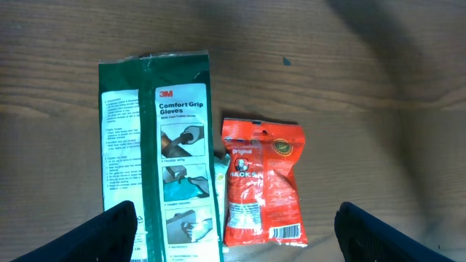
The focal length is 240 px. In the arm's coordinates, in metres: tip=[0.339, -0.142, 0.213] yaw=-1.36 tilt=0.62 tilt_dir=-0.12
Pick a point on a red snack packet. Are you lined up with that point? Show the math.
Red snack packet: pixel (264, 144)
Going straight down, the gripper lands at: (198, 179)
Gap right in the image ≈ 0.084 m
Gap up in the image ≈ 0.043 m
Image right, in the arm's axes = (cos(yaw), sin(yaw)) = (cos(-1.36), sin(-1.36)) = (0.209, -0.978)
Image up, in the arm's axes = (-sin(yaw), cos(yaw)) = (0.978, 0.209)
Move = gap right · image right + gap up · image up = 0.084 · (0.209, -0.978) + 0.043 · (0.978, 0.209) = (0.060, -0.073) m
New position = tip + move = (0.339, -0.142) + (0.060, -0.073) = (0.399, -0.215) m
Length of the move = √(0.060² + (-0.073)²) = 0.094 m
Lined up (within 0.02 m)? 0.094 ≥ 0.02, so no
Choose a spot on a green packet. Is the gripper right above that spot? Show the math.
Green packet: pixel (154, 86)
Going straight down, the gripper lands at: (198, 179)
Gap right in the image ≈ -0.053 m
Gap up in the image ≈ 0.109 m
Image right, in the arm's axes = (cos(yaw), sin(yaw)) = (cos(-1.36), sin(-1.36)) = (0.209, -0.978)
Image up, in the arm's axes = (-sin(yaw), cos(yaw)) = (0.978, 0.209)
Move = gap right · image right + gap up · image up = -0.053 · (0.209, -0.978) + 0.109 · (0.978, 0.209) = (0.096, 0.075) m
New position = tip + move = (0.339, -0.142) + (0.096, 0.075) = (0.435, -0.067) m
Length of the move = √(0.096² + 0.075²) = 0.122 m
Lined up (within 0.02 m)? 0.122 ≥ 0.02, so no
